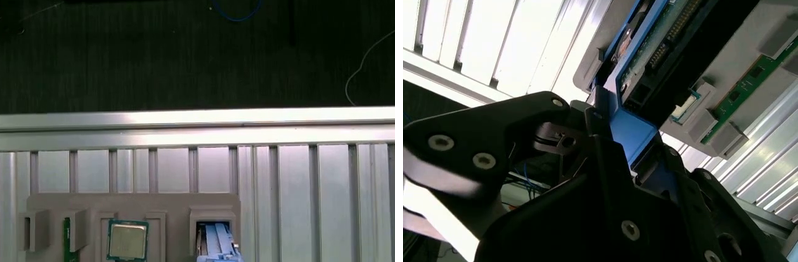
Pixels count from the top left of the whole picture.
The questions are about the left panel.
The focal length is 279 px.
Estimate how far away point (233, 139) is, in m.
0.274
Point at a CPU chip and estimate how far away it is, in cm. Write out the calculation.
Pixel: (128, 241)
Edge pixels: (126, 261), (128, 220)
Apparent size = sqrt((128 - 126)^2 + (261 - 220)^2) = 41 px
Real size: about 3.7 cm
Distance = focal length * real size / apparent size = 279 * 3.7 / 41 = 25.2 cm
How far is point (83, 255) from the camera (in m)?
0.263
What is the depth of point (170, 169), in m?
0.272
